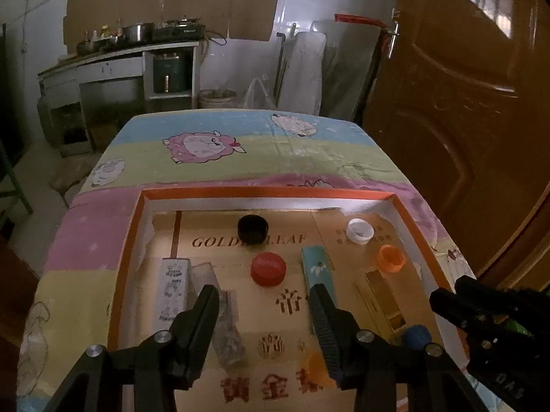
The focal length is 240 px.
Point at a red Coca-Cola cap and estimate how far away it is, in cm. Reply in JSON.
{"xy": [267, 266], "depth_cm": 19.8}
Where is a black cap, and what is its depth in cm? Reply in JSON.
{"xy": [252, 225], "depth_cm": 23.4}
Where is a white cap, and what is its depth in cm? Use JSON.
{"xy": [358, 231], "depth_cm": 24.8}
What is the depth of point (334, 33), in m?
1.242
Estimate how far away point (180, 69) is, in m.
1.225
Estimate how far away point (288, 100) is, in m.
1.262
